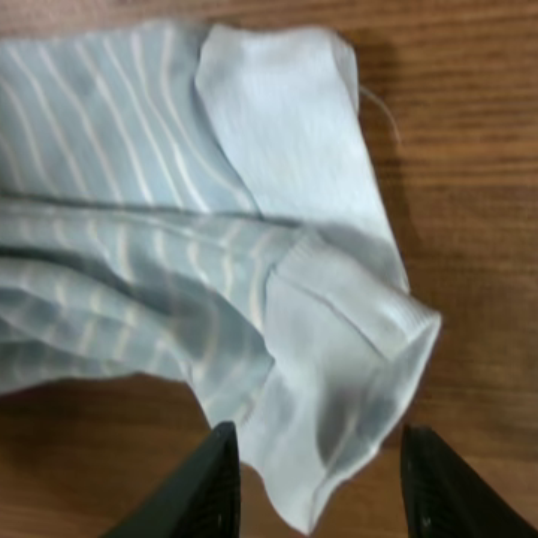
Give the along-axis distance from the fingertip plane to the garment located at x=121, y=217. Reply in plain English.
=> Looks like 48 mm.
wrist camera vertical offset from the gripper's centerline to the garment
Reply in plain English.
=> Shift 31 mm up to line up.
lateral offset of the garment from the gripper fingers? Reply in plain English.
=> 55 mm to the left, more or less.
